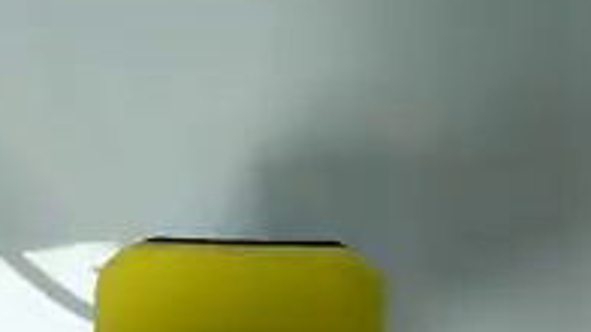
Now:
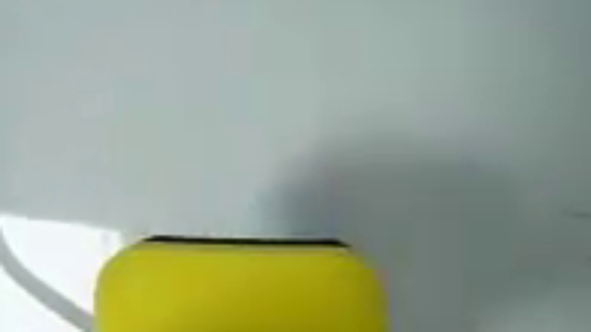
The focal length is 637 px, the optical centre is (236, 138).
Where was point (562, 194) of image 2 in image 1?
out of view
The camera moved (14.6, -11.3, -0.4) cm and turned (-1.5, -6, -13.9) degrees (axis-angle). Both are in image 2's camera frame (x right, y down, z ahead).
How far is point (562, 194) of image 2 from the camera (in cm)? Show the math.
Same point in image 1: out of view, so can't triangulate
Estimated depth ≈ 16.7 cm
